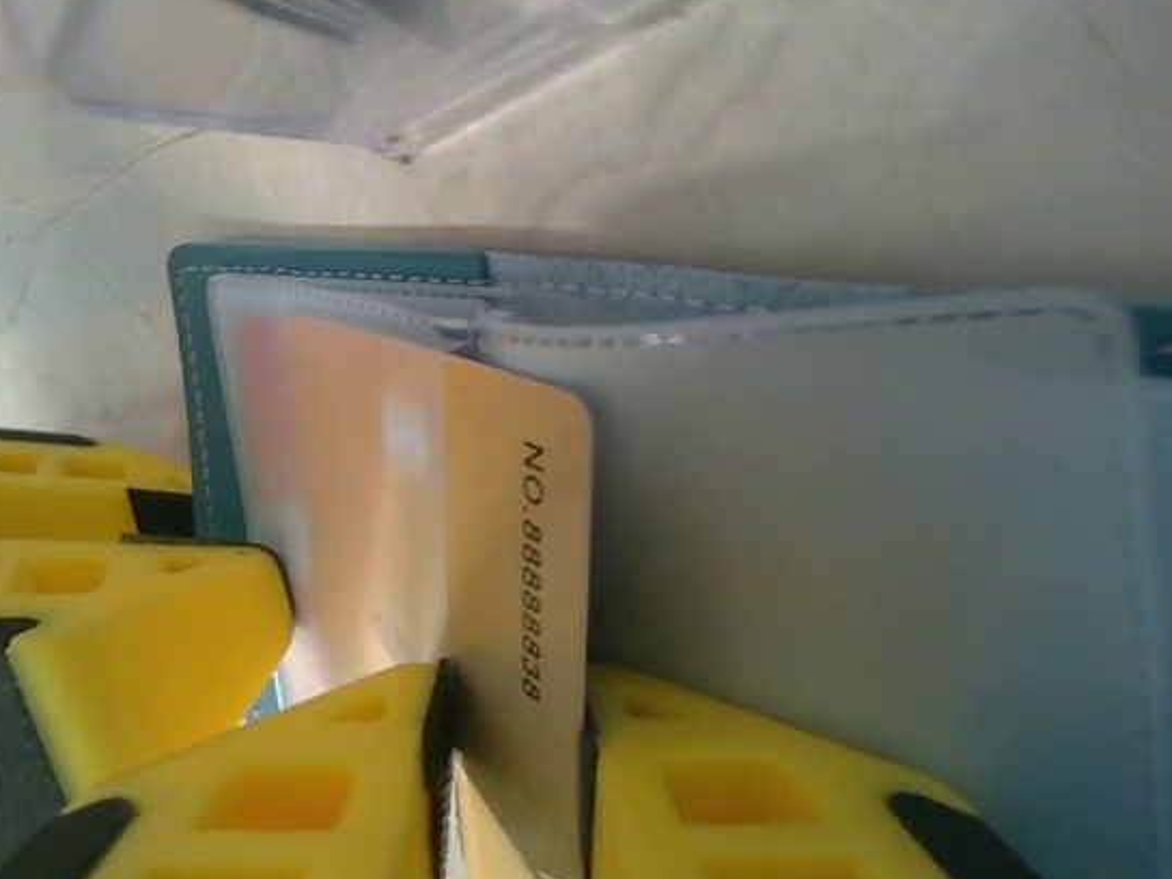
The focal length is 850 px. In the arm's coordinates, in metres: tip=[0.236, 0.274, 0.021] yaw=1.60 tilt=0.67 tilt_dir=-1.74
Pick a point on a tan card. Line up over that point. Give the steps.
Tan card: pixel (442, 466)
Spot straight below the gripper: (505, 707)
Error right in the image ≈ -0.007 m
Error up in the image ≈ 0.027 m
Image right, in the arm's axes = (cos(yaw), sin(yaw)) = (cos(1.60), sin(1.60)) = (-0.029, 1.000)
Image up, in the arm's axes = (-sin(yaw), cos(yaw)) = (-1.000, -0.029)
Move = error right · image right + error up · image up = -0.007 · (-0.029, 1.000) + 0.027 · (-1.000, -0.029) = (-0.027, -0.008) m
New position = tip + move = (0.236, 0.274) + (-0.027, -0.008) = (0.209, 0.266) m
Distance to move = √((-0.027)² + (-0.008)²) = 0.028 m
Lined up before moving (within 0.02 m)? 0.028 ≥ 0.02, so no
